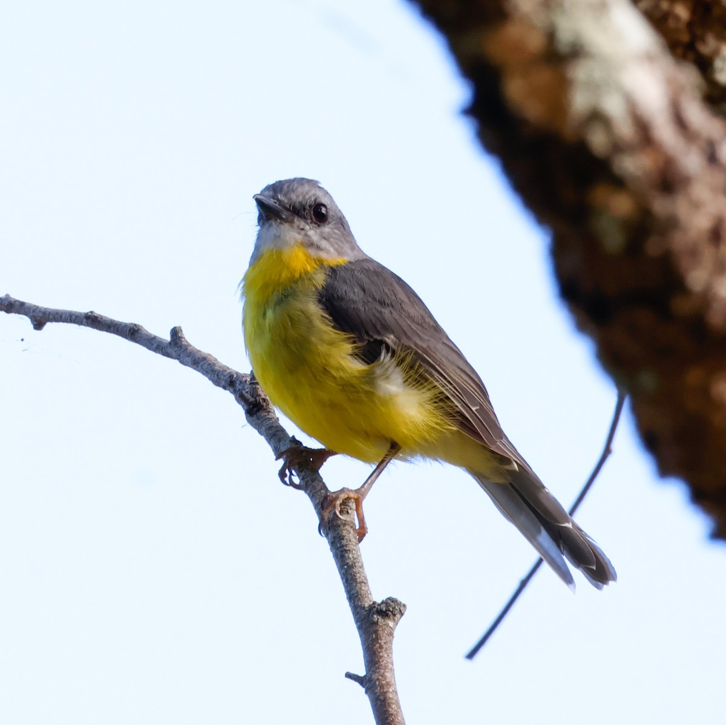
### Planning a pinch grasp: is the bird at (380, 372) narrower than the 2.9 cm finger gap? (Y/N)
N

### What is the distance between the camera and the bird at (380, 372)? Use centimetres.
~33.1 cm

